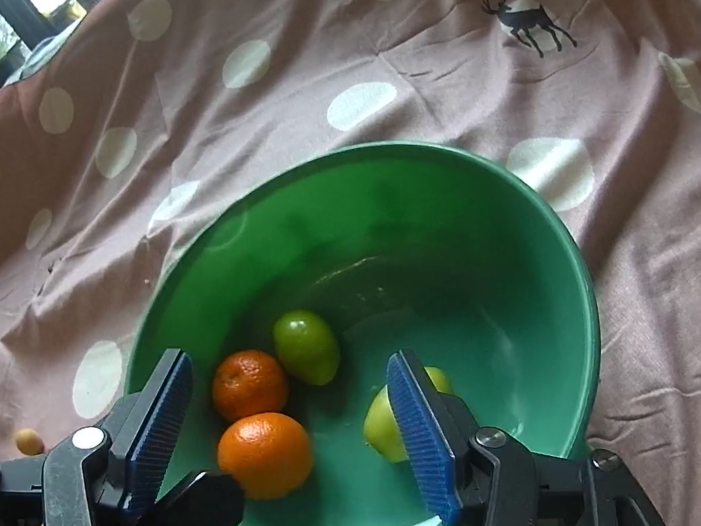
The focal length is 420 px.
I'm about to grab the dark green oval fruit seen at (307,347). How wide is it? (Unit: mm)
33 millimeters
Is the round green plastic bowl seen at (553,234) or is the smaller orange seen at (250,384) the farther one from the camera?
the smaller orange
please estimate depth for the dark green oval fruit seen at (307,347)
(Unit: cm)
21.2 centimeters
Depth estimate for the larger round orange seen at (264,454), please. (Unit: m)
0.176 meters
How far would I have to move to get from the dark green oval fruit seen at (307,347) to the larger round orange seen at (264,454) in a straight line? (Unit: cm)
6.1 centimeters
